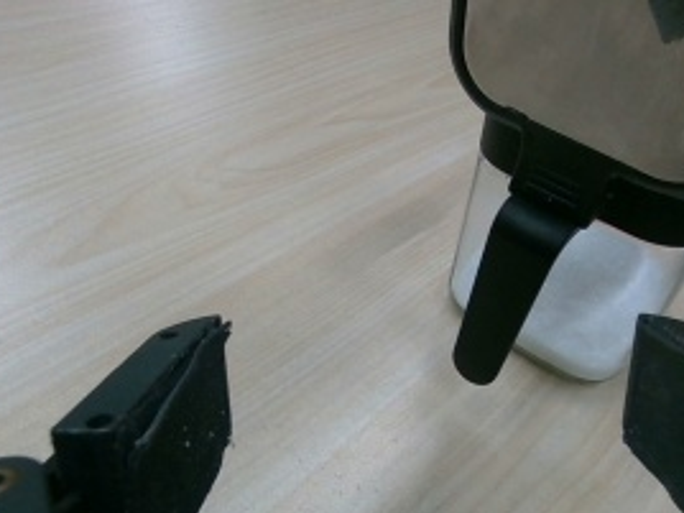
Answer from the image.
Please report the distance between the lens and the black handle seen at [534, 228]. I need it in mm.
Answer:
137
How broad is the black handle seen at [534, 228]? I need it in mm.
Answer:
16
